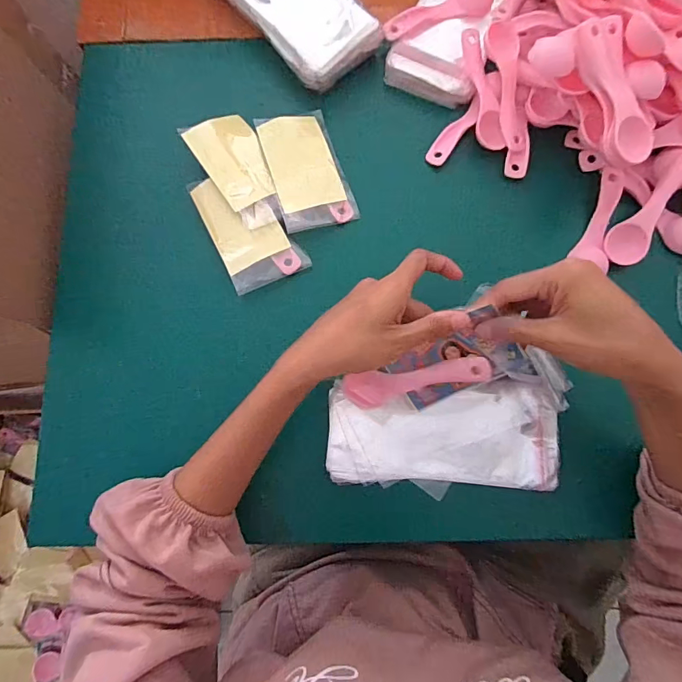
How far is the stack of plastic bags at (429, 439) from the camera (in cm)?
34.6
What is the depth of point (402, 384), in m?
0.32
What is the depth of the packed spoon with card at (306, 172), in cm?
39.5
